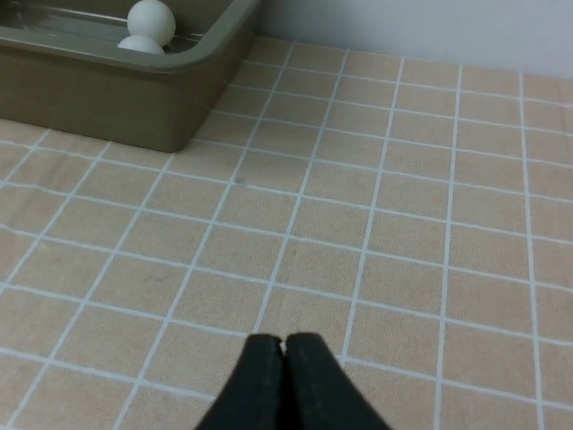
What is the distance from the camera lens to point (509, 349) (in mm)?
346

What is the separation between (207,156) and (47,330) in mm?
170

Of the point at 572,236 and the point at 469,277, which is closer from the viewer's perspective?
the point at 469,277

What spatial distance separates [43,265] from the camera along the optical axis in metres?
0.374

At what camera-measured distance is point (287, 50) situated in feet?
1.894

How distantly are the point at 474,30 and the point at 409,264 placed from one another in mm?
255

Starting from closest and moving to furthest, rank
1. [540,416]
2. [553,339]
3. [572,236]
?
[540,416]
[553,339]
[572,236]

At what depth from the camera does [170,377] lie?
1.057ft

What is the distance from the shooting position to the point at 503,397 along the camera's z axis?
0.325 m

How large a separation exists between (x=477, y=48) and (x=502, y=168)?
0.475 ft

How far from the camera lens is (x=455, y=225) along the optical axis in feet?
1.361

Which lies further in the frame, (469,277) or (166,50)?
(166,50)

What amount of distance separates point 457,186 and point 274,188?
124 mm

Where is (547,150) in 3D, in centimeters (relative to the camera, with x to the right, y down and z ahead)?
(18.8, -4.7, 48.0)

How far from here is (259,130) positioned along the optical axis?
0.484m

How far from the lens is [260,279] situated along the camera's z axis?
37.3 cm

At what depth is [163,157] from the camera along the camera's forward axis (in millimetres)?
455

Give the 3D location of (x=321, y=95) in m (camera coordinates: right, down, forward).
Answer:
(0.028, -0.097, 0.525)

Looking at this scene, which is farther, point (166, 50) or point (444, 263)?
point (166, 50)

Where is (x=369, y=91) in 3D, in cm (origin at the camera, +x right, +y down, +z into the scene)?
(6.8, -10.0, 53.2)

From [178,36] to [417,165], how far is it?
0.260 metres

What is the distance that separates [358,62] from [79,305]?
0.330 metres

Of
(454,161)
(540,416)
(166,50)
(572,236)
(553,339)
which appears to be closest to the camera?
(540,416)
